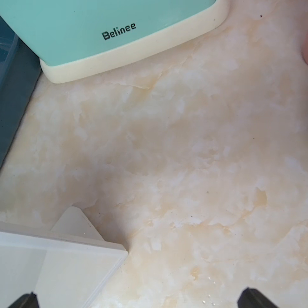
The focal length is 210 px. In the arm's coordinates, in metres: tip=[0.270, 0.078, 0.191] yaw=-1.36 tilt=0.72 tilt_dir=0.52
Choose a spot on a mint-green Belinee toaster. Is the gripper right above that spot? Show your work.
Mint-green Belinee toaster: pixel (107, 30)
Where the gripper would land: (180, 259)
Offset right in the picture ~ -0.074 m
Offset up in the picture ~ 0.263 m
Picture right, in the arm's axes = (cos(yaw), sin(yaw)) = (cos(-1.36), sin(-1.36)) = (0.209, -0.978)
Picture up, in the arm's axes = (-sin(yaw), cos(yaw)) = (0.978, 0.209)
Move = offset right * picture right + offset up * picture up = -0.074 * (0.209, -0.978) + 0.263 * (0.978, 0.209) = (0.242, 0.127) m
New position = tip + move = (0.270, 0.078) + (0.242, 0.127) = (0.512, 0.205) m
Distance to move = sqrt(0.242**2 + 0.127**2) = 0.273 m
Lined up (within 0.02 m)? 0.273 >= 0.02, so no
